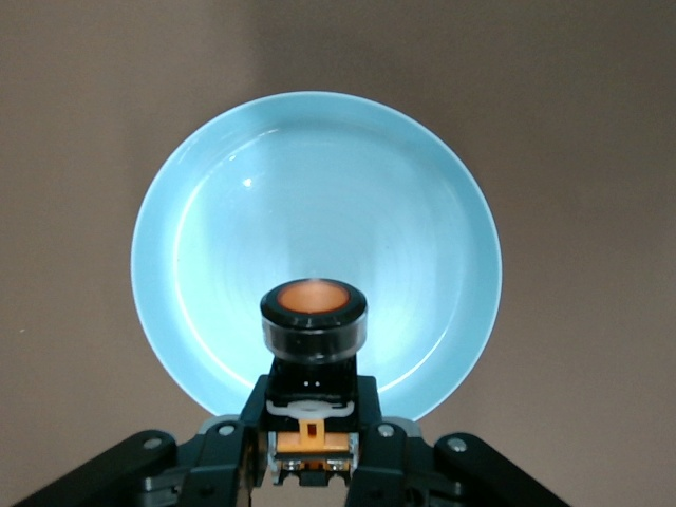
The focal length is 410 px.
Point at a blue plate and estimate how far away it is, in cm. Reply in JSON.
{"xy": [303, 184], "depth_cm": 20.4}
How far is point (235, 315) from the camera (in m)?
0.222
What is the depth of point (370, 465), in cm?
9.5
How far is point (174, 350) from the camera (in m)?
0.219
